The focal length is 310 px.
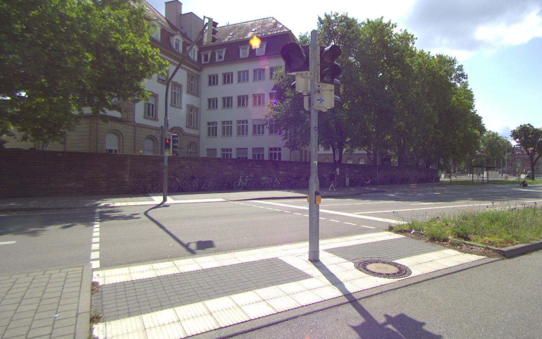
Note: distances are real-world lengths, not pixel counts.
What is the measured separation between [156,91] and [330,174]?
75.4 ft

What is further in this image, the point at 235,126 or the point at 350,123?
the point at 235,126

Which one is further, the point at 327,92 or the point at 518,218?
the point at 518,218

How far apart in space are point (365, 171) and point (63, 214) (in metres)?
29.2

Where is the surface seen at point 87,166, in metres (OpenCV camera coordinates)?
(-10.08, -0.18, 17.44)

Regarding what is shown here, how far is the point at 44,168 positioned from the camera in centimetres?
1634

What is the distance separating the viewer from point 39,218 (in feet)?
30.3

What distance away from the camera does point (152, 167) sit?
19363mm

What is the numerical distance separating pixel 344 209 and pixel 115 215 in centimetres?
755

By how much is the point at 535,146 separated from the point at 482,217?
69.1 meters

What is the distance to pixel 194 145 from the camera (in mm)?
42302

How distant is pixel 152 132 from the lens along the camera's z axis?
115 feet

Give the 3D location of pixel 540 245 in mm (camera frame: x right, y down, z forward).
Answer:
(5121, 1394, 5631)

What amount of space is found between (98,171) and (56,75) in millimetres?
5929

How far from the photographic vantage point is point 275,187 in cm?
2294

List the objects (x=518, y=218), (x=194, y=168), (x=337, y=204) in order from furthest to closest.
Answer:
(x=194, y=168) > (x=337, y=204) > (x=518, y=218)

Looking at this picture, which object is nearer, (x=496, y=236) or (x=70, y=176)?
(x=496, y=236)

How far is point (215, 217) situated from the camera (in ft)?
30.2

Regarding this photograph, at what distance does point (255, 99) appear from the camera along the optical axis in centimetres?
3921

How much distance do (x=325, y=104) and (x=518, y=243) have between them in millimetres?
4341

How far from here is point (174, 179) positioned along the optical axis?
64.8 ft

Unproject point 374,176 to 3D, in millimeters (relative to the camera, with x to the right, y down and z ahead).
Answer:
(11681, 742, 34353)

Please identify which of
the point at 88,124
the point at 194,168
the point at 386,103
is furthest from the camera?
the point at 88,124
